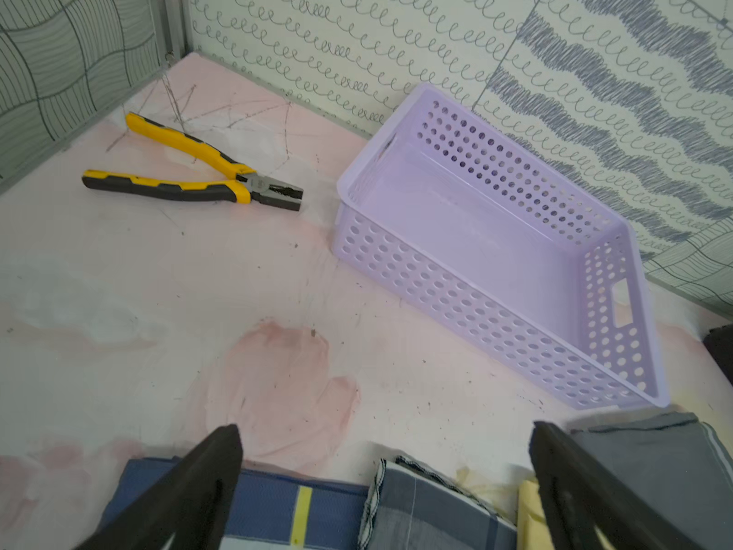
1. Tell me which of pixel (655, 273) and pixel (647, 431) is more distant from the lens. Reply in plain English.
Between pixel (655, 273) and pixel (647, 431), the more distant from the lens is pixel (655, 273).
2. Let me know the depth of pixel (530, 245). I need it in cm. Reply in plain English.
Pixel (530, 245) has a depth from the camera of 41.9 centimeters.
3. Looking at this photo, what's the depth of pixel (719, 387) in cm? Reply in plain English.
The depth of pixel (719, 387) is 39.5 centimeters.
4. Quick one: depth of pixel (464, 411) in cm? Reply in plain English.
The distance from the camera to pixel (464, 411) is 27.7 centimeters.
